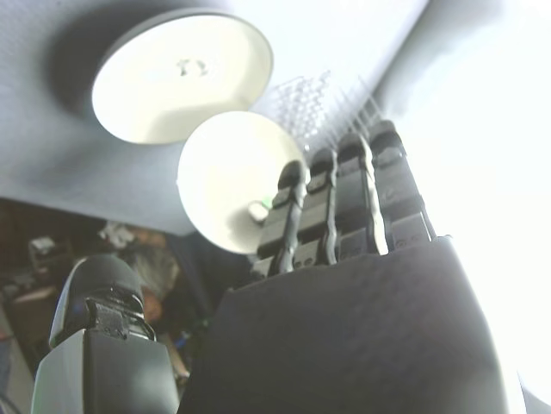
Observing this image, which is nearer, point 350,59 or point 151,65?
point 151,65

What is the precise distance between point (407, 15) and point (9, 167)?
0.543m

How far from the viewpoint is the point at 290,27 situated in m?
0.316

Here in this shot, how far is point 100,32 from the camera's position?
21.6 centimetres

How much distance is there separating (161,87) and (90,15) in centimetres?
9.8

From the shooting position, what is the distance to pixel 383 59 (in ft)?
1.630

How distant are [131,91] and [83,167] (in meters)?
0.153

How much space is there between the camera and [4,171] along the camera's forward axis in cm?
29.4

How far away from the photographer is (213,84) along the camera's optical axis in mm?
339

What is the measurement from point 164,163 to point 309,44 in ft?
0.913

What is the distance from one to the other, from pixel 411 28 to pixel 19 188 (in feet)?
1.964

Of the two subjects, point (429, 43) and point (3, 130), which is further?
point (429, 43)

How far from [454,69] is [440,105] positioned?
0.228 ft

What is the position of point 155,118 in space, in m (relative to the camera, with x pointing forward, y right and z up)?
(0.314, -0.154, 0.112)

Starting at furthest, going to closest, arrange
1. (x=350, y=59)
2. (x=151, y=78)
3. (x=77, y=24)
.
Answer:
(x=350, y=59)
(x=151, y=78)
(x=77, y=24)

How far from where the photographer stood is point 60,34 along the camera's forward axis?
202 millimetres

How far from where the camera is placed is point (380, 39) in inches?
17.00

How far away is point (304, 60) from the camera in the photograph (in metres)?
0.385

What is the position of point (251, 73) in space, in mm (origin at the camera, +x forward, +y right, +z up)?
(336, -51, 173)

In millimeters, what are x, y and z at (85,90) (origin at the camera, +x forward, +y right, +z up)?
(258, -193, 119)

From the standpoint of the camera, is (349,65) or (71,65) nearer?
(71,65)

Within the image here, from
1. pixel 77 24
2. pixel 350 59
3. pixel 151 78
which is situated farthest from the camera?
pixel 350 59

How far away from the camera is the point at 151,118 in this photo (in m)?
0.309
